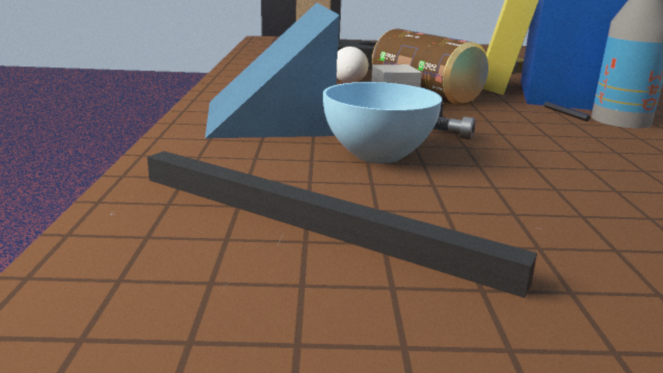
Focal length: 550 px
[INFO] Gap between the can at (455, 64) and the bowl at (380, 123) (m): 0.123 m
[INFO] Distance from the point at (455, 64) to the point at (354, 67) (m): 0.131 m
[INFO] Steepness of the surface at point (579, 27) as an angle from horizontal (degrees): 90°
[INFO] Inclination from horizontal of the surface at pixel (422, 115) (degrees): 85°
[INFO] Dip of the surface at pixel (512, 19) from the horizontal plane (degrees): 90°
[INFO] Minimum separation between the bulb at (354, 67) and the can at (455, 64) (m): 0.007 m
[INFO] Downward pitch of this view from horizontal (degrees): 23°
